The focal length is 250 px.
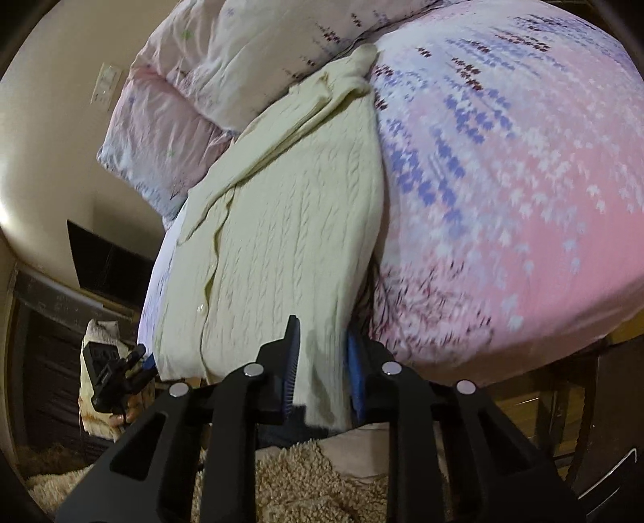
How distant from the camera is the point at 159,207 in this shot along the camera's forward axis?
693 mm

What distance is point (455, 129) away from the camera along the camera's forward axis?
13.7 cm

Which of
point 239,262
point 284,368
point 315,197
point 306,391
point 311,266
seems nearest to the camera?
point 284,368

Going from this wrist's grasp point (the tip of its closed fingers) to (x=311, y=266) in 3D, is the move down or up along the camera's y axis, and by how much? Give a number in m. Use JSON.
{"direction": "up", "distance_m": 0.035}

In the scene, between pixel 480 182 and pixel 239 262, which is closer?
pixel 480 182

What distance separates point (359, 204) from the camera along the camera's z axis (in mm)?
157

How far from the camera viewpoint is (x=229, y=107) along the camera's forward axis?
1.375 ft

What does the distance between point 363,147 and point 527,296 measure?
155 mm

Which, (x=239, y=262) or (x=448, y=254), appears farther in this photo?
(x=239, y=262)

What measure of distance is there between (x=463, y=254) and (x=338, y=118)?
184 mm

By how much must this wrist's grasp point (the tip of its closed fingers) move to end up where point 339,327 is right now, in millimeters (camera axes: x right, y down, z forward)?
(9, -3, 2)

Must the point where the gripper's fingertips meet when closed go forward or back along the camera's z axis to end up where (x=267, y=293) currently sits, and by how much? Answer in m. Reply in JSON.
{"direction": "forward", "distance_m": 0.064}

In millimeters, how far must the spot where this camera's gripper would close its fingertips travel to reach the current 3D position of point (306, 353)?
22

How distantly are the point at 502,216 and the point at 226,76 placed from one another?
19.57 inches

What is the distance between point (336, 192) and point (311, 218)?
2.7 centimetres

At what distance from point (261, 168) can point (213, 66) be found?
293 mm

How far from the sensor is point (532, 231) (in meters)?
0.090

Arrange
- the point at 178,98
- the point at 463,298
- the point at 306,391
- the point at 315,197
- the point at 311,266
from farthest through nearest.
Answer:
the point at 178,98
the point at 315,197
the point at 311,266
the point at 306,391
the point at 463,298

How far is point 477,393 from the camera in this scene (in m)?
0.061

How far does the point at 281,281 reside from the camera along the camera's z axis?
0.607ft

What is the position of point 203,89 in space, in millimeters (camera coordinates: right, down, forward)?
(-244, -365, 385)

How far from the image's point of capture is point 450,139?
0.137 metres

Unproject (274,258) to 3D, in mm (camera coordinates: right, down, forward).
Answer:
(-38, -5, 204)

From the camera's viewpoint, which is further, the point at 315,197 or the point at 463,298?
the point at 315,197

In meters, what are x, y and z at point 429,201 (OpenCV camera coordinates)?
(0.065, -0.038, 0.137)

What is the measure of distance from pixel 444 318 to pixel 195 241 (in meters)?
0.397

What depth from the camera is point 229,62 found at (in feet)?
1.067
